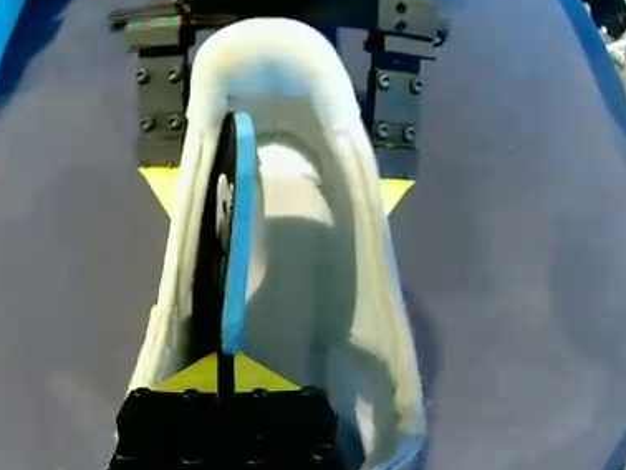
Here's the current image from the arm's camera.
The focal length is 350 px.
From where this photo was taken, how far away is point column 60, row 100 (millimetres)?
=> 190 millimeters
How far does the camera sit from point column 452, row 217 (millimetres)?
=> 205 millimeters
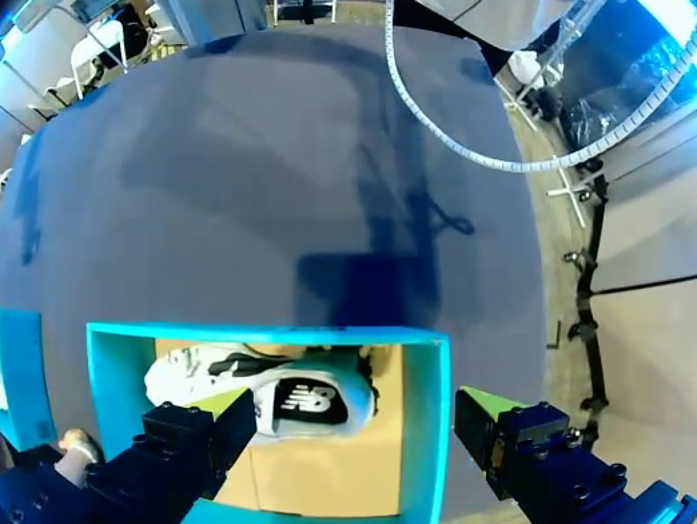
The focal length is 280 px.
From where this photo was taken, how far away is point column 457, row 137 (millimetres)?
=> 416 millimeters
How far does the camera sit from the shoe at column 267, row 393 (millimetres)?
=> 229 millimeters
